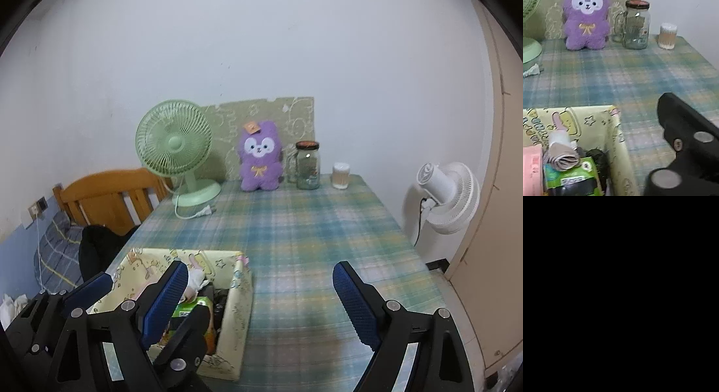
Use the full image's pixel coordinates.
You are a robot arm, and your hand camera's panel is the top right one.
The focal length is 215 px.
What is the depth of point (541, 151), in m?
0.25
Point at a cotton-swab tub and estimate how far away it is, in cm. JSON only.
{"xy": [667, 36], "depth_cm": 62.7}
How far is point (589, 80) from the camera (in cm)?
49.9
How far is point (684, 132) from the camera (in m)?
0.08
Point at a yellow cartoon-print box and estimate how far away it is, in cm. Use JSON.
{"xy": [625, 169], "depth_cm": 19.2}
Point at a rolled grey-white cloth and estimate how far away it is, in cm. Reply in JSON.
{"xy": [562, 152], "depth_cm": 20.0}
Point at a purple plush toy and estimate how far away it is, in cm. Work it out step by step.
Pixel: (585, 18)
Opposite edges: (564, 14), (607, 13)
Size in the image = sqrt((607 - 564)**2 + (14 - 13)**2) = 43 px
Physical size ~ 12.8 cm
Distance = focal length * physical size / size in the image = 215 * 12.8 / 43 = 64.0 cm
